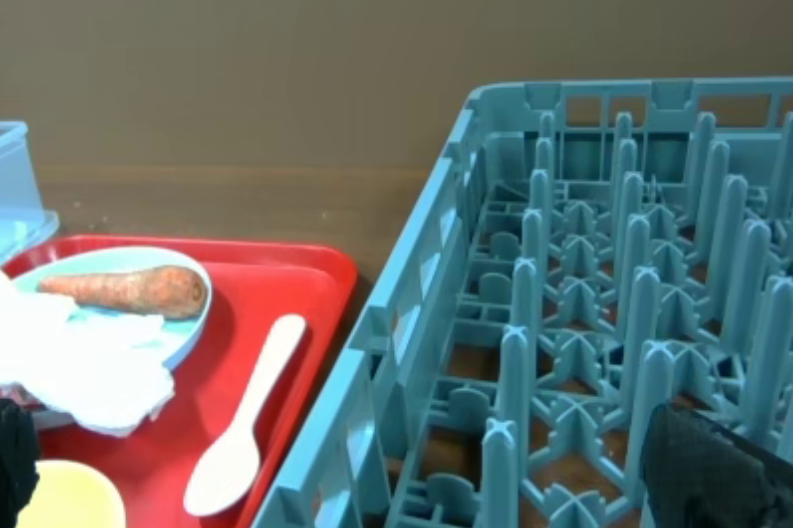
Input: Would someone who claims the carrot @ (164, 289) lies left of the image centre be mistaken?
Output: no
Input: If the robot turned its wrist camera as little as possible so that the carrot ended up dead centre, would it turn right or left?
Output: left
